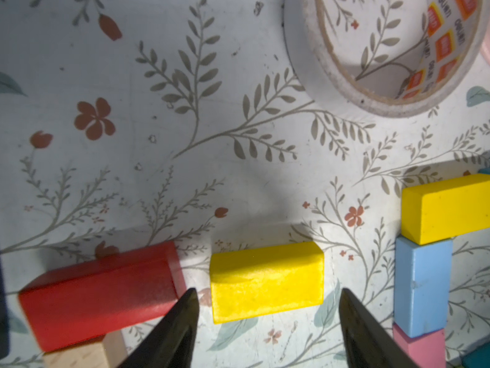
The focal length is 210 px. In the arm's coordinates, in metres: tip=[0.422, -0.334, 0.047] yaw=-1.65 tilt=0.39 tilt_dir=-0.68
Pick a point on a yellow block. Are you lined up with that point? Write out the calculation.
Yellow block: pixel (267, 282)
Spot straight below the gripper: (263, 285)
Error right in the image ≈ 0.002 m
Error up in the image ≈ 0.001 m
Image right, in the arm's axes = (cos(yaw), sin(yaw)) = (cos(-1.65), sin(-1.65)) = (-0.079, -0.997)
Image up, in the arm's axes = (-sin(yaw), cos(yaw)) = (0.997, -0.079)
Move = error right × image right + error up × image up = 0.002 × (-0.079, -0.997) + 0.001 × (0.997, -0.079) = (0.001, -0.002) m
Target = tip + move = (0.422, -0.334) + (0.001, -0.002) = (0.423, -0.336) m
Length of the move = √(0.001² + (-0.002)²) = 0.002 m
Lined up (within 0.02 m)? 0.002 < 0.02, so yes
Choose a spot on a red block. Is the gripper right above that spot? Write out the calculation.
Red block: pixel (99, 302)
Spot straight below the gripper: (263, 285)
Error right in the image ≈ -0.073 m
Error up in the image ≈ 0.001 m
Image right, in the arm's axes = (cos(yaw), sin(yaw)) = (cos(-1.65), sin(-1.65)) = (-0.079, -0.997)
Image up, in the arm's axes = (-sin(yaw), cos(yaw)) = (0.997, -0.079)
Move = error right × image right + error up × image up = -0.073 × (-0.079, -0.997) + 0.001 × (0.997, -0.079) = (0.007, 0.073) m
Target = tip + move = (0.422, -0.334) + (0.007, 0.073) = (0.429, -0.261) m
Length of the move = √(0.007² + 0.073²) = 0.073 m
Lined up (within 0.02 m)? 0.073 ≥ 0.02, so no
